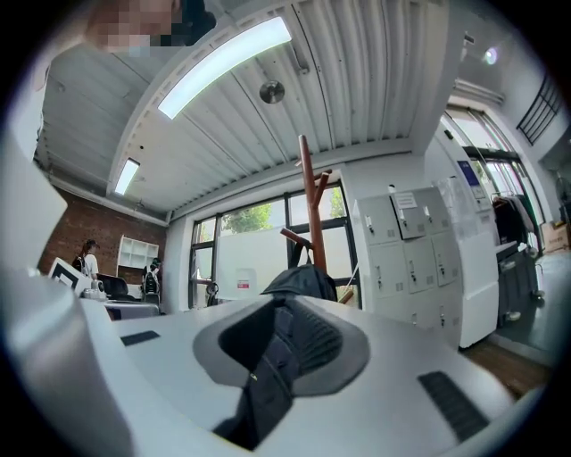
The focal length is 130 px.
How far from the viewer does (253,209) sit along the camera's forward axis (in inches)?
103.18

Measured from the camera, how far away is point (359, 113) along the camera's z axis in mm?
1292

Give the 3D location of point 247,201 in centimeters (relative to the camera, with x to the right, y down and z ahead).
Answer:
(-79.0, -54.7, 258.6)

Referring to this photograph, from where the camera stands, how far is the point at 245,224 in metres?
2.594

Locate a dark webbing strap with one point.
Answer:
(267, 369)

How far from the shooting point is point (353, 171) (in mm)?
1777

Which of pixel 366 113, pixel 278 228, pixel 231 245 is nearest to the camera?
pixel 366 113

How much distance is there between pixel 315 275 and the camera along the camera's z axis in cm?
23.6

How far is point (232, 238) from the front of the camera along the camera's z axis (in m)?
2.609

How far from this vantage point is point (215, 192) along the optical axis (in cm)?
260.2

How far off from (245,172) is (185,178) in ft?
3.983

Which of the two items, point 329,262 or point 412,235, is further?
point 329,262

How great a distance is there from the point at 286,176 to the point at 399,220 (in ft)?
5.617

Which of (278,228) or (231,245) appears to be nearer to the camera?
(278,228)

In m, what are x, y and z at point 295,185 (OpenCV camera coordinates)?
(0.140, -0.737, 2.211)

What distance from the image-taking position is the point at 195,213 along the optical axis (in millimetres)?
2883

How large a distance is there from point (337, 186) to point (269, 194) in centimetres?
120.3

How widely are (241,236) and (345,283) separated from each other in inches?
77.94
